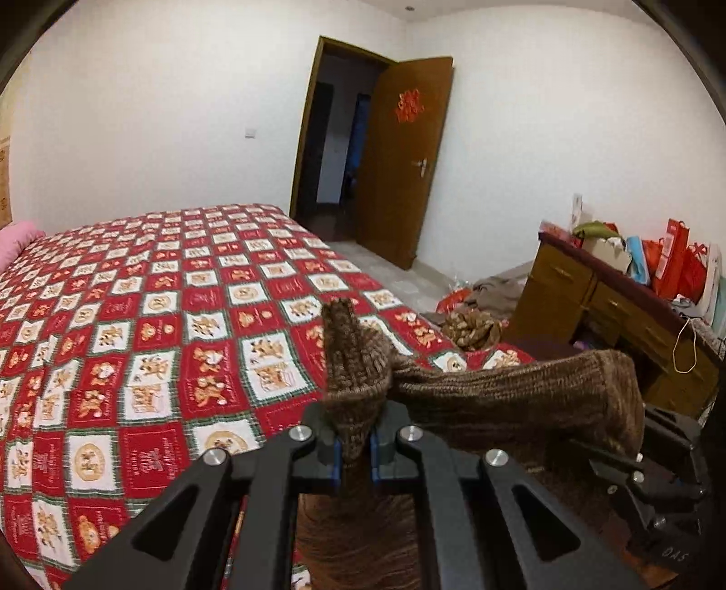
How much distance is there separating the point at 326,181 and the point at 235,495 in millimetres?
4252

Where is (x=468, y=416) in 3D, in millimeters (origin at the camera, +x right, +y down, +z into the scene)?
(51, 48, 112)

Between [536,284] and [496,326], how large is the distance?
34.4cm

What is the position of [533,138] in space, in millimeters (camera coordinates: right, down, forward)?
(1217, -1174, 1349)

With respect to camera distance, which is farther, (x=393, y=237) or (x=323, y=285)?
(x=393, y=237)

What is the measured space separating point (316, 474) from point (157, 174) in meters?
2.237

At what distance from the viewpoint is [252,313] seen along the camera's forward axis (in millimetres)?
478

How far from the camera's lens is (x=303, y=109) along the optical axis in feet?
6.069

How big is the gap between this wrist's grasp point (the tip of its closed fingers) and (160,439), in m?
0.262

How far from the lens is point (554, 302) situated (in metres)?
1.033

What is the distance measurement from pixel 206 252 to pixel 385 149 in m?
2.275

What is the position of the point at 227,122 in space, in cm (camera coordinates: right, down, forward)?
(-96.3, -140.4, 157.9)

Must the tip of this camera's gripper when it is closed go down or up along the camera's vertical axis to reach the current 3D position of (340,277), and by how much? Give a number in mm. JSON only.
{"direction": "up", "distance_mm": 113}

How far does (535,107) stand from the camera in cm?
124.1

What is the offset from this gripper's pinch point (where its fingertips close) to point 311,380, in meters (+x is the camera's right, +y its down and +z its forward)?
(-0.059, 0.059, 0.230)

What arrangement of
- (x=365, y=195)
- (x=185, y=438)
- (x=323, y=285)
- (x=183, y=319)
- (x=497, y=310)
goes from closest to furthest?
(x=185, y=438), (x=183, y=319), (x=323, y=285), (x=497, y=310), (x=365, y=195)

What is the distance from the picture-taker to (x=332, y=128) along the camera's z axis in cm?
340.3

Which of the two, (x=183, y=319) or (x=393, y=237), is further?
(x=393, y=237)

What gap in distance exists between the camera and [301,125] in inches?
76.03

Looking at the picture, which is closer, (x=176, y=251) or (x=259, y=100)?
(x=176, y=251)

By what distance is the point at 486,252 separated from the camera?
189.9cm

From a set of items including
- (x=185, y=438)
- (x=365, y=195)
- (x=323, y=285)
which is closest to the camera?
(x=185, y=438)

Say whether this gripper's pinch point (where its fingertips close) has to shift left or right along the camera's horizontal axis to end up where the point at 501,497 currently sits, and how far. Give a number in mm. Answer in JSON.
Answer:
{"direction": "right", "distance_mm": 38}

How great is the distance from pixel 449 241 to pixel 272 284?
1.898m

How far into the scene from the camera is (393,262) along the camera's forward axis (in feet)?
8.605

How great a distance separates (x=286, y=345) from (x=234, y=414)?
0.150 m

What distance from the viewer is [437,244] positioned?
2.261m
